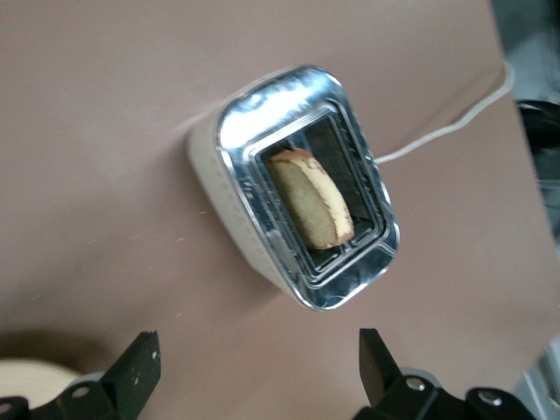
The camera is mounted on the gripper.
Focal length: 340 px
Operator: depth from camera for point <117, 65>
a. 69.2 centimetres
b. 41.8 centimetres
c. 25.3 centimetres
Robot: b
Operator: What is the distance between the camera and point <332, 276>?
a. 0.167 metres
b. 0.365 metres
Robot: b
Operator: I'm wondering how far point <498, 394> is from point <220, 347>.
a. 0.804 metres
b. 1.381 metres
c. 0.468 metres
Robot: c
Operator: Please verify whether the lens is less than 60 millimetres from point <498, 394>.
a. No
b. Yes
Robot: a
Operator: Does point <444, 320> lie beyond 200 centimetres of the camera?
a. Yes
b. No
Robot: b
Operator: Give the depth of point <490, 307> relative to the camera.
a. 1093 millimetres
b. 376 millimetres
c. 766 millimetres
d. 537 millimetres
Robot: c
